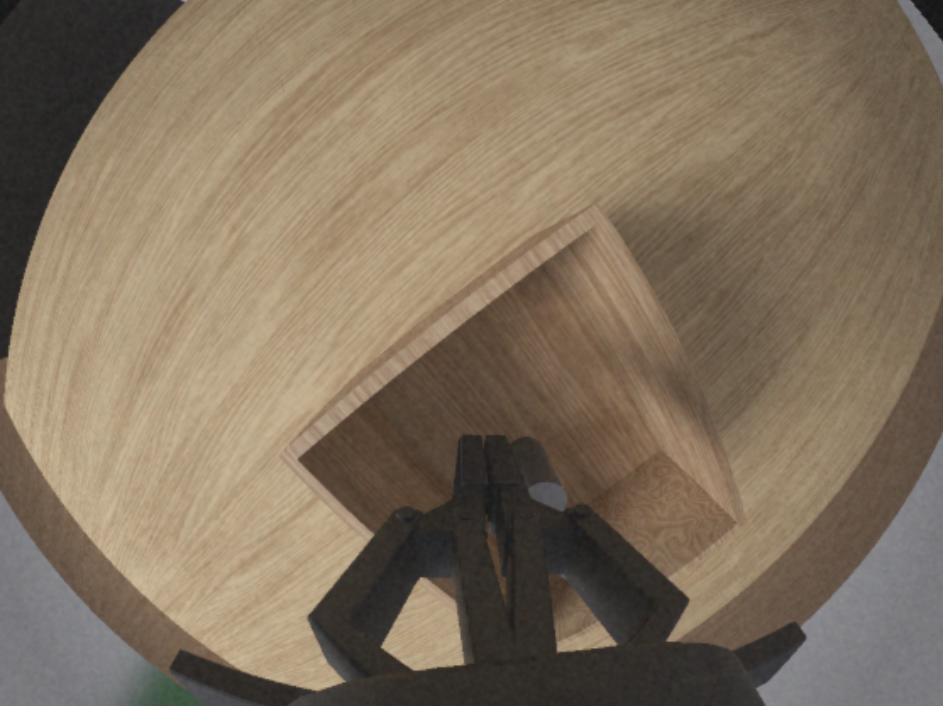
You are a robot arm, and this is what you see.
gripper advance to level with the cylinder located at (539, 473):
2.5 cm.
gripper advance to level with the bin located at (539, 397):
6.8 cm.
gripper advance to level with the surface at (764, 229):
7.4 cm.
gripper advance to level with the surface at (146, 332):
6.8 cm.
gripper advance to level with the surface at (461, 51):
7.3 cm.
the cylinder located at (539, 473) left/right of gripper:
Right.
